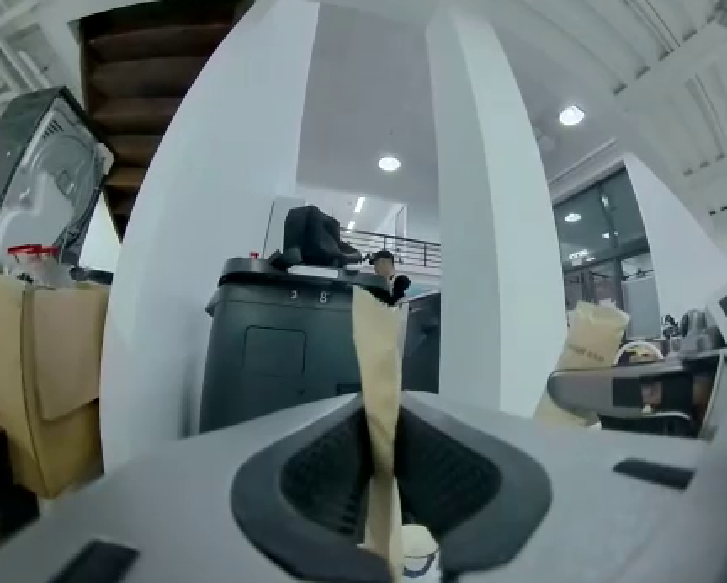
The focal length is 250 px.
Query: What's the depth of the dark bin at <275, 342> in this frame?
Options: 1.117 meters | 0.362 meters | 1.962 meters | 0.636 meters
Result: 0.636 meters
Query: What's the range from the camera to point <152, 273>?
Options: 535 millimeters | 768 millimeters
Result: 535 millimeters
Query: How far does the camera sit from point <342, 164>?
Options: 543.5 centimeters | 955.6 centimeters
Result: 543.5 centimeters
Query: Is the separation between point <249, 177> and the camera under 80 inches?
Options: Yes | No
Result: Yes
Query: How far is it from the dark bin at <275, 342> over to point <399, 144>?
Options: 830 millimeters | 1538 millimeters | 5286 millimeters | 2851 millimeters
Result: 5286 millimeters
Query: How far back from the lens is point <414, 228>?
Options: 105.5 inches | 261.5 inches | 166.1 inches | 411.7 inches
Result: 261.5 inches
